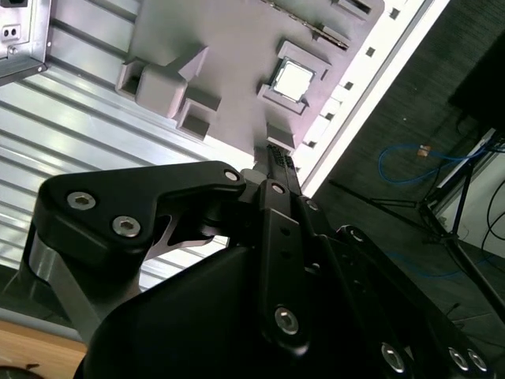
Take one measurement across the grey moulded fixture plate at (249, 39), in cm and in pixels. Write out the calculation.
Actual size ≈ 23.0 cm
Edge pixels: (120, 77), (341, 77)
Size in pixels = 341 - 120 = 221 px
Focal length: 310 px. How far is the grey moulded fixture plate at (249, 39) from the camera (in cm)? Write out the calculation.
Depth = focal length * actual size / size in pixels = 310 * 23.0 / 221 = 32.3 cm
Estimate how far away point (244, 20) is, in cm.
31.2
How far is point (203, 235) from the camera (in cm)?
11.4
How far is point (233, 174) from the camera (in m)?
0.122
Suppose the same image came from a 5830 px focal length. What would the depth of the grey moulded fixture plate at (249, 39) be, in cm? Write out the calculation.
Depth = focal length * actual size / size in pixels = 5830 * 23.0 / 221 = 606.7 cm
